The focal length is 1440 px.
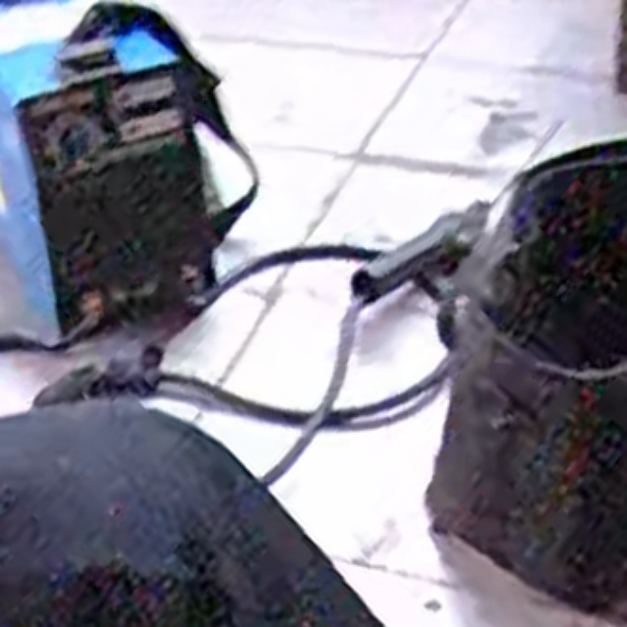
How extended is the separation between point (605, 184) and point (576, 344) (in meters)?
0.103

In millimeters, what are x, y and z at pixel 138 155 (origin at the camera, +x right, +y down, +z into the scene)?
(-129, -116, 1052)

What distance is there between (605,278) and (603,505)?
14.8 centimetres

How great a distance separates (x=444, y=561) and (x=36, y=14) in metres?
0.526

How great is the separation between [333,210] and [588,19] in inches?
14.74

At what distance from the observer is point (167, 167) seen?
107.5 cm

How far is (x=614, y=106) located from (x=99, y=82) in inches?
21.74

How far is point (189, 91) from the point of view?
1111 mm

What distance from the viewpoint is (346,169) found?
1.251 m

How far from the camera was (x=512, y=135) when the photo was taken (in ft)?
4.633

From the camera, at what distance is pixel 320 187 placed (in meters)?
1.266

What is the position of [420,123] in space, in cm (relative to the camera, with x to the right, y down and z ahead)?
(11.1, -19.9, 150.4)

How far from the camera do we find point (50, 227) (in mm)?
1034

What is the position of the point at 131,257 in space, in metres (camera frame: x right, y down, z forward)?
(-0.137, -0.042, 1.074)

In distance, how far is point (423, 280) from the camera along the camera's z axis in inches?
44.33

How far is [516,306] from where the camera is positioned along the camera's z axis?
37.16 inches

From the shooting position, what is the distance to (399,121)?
5.015 feet

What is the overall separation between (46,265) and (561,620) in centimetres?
45.0
